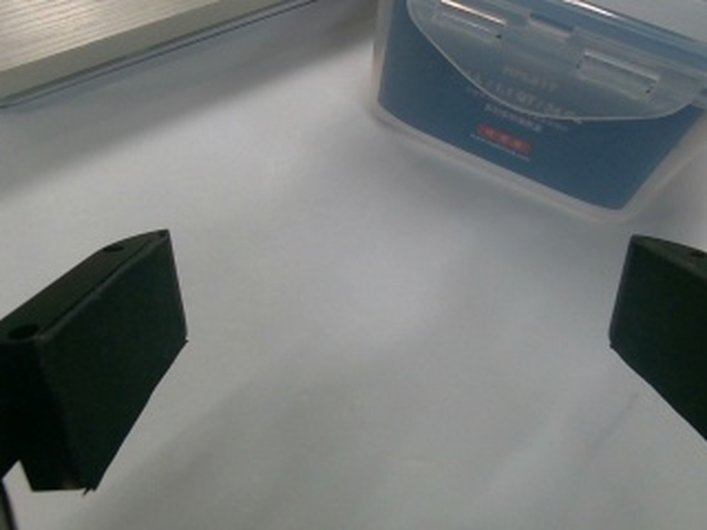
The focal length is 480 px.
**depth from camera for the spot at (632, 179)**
15.8 centimeters

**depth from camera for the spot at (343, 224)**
16.6 centimeters

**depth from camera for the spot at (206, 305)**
14.4 centimeters

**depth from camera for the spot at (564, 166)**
16.6 centimeters

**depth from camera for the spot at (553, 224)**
17.3 centimeters

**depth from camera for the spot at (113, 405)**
7.3 centimeters

